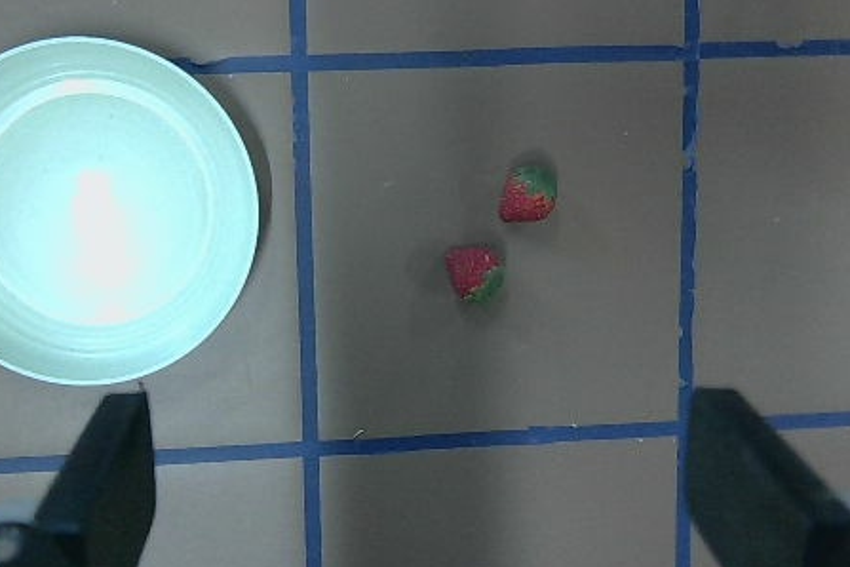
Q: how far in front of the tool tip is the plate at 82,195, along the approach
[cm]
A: around 35.4 cm
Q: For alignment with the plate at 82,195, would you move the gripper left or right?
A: left
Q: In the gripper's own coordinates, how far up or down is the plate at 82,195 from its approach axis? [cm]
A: 3.7 cm down
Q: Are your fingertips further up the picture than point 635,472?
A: yes
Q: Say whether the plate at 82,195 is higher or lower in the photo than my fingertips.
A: higher
